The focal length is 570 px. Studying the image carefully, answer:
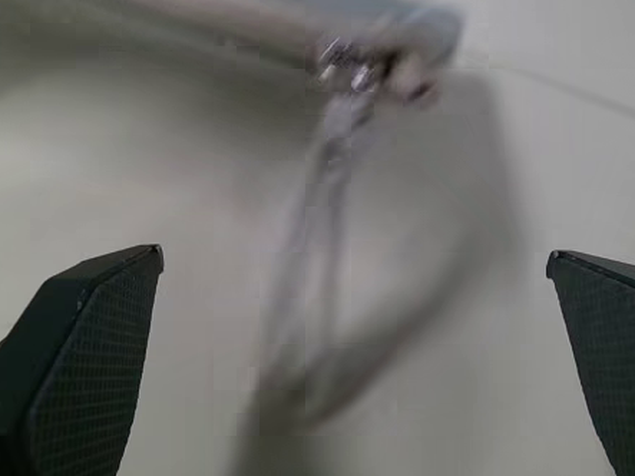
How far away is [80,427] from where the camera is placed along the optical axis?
2.66 inches

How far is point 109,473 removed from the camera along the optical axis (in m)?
0.077

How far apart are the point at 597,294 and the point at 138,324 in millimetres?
73

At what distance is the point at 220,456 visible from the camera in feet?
0.342

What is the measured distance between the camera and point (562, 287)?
100mm

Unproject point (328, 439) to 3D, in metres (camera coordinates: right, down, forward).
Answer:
(0.002, 0.039, 0.109)

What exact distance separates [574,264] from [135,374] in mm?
74

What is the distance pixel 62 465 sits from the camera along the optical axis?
0.062 meters

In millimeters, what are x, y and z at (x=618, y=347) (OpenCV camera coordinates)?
(43, 16, 82)

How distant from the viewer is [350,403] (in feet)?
0.371

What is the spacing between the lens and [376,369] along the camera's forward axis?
0.385 feet

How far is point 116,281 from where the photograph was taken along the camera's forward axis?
79 mm

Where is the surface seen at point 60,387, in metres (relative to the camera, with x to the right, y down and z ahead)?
(-0.029, 0.017, 0.063)

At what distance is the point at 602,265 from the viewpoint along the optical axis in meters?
0.088
